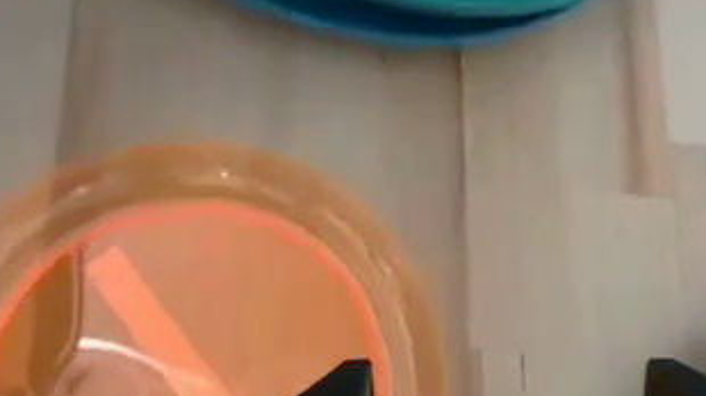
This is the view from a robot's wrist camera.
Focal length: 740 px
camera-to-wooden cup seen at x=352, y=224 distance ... Not in frame
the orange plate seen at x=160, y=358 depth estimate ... 23.6cm
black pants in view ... No
